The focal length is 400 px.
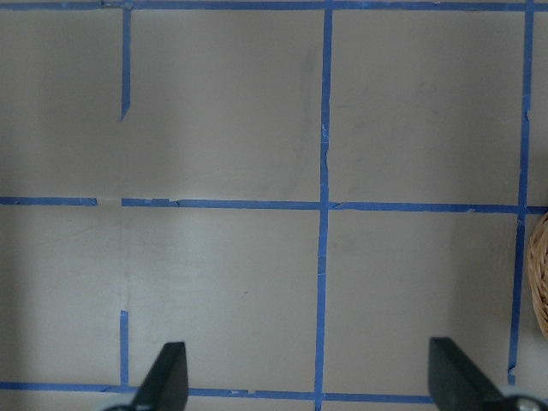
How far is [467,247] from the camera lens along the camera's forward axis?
481mm

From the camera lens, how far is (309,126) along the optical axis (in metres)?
0.479

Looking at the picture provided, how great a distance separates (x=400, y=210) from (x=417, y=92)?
0.462 ft

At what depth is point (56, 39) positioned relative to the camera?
0.482 m

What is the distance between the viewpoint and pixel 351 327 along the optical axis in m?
0.490

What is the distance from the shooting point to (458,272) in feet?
1.586

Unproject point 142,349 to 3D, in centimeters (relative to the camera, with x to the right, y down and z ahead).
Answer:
(-16.7, 18.1, 49.9)

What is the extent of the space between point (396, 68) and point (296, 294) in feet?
0.977

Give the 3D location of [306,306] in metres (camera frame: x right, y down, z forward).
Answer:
(0.037, 0.125, 0.490)

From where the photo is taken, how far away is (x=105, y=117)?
0.485 meters

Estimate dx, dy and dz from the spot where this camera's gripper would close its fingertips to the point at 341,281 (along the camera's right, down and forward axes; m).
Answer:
(0.068, 0.035, 0.328)

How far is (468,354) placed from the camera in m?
0.488

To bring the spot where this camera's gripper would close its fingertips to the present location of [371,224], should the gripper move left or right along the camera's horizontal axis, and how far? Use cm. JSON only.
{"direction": "right", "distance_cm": 10.4}

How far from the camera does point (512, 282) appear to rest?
0.482 meters

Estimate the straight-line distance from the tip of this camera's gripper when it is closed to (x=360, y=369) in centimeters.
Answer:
37.5

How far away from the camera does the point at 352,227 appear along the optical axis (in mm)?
484

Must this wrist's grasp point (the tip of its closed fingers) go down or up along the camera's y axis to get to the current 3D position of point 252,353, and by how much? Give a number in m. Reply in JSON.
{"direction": "down", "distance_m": 0.126}

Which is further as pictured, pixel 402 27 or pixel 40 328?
pixel 40 328

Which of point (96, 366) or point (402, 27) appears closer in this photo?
point (402, 27)

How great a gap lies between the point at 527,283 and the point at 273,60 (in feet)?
1.337

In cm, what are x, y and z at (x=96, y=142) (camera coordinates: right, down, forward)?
(-22.0, -7.7, 48.7)

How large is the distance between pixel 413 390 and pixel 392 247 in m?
0.180

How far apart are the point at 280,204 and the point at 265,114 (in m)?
0.110

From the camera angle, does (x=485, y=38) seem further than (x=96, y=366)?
No

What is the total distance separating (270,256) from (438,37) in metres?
0.329
